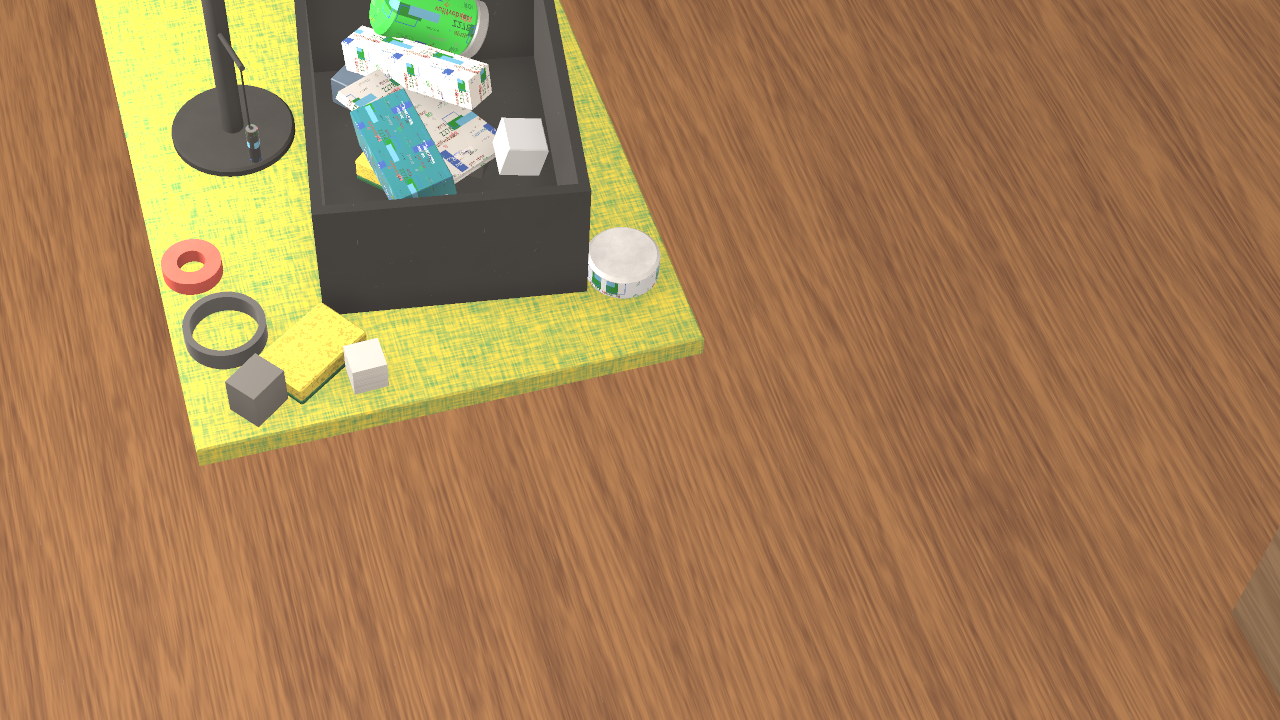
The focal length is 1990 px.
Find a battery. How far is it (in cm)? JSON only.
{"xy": [253, 143], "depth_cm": 228.4}
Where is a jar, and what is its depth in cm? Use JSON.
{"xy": [433, 23], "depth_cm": 232.3}
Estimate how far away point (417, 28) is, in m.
2.319
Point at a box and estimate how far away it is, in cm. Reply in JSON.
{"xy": [418, 67], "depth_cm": 228.5}
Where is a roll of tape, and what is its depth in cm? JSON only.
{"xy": [219, 305], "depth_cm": 223.6}
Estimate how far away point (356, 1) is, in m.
2.398
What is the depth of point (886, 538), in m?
3.228
